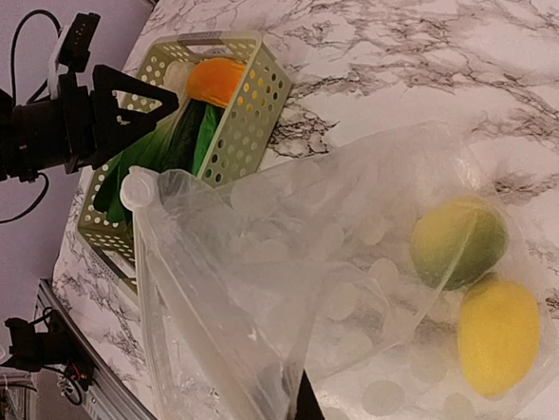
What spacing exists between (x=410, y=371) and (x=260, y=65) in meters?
0.31

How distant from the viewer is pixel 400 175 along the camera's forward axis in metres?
0.28

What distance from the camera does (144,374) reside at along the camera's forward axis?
0.39 meters

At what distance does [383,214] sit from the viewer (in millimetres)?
278

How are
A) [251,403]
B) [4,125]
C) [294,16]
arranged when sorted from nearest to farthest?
[251,403] → [4,125] → [294,16]

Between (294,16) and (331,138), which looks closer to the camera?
(331,138)

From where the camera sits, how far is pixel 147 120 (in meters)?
0.24

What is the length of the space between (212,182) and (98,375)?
16.23 inches

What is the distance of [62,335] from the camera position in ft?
1.59

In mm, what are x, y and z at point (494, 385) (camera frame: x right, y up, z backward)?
(149, -120, -169)

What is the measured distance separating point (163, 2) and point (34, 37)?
0.29 meters

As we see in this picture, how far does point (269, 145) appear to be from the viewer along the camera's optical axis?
1.173 ft

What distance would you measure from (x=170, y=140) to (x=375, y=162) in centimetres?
24.6

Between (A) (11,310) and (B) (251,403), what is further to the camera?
(A) (11,310)

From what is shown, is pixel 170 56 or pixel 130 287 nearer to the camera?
pixel 130 287

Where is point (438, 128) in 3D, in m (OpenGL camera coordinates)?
(0.144, 0.073, -0.267)

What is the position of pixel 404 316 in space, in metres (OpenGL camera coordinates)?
(0.104, -0.088, -0.249)

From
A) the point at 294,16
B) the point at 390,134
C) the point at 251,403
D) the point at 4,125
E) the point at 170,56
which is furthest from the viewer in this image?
the point at 170,56

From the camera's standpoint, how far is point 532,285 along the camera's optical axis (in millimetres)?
203

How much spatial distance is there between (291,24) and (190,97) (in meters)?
0.16

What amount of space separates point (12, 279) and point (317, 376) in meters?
0.71

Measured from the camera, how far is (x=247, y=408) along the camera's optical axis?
0.07 meters

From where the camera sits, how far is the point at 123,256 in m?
0.38
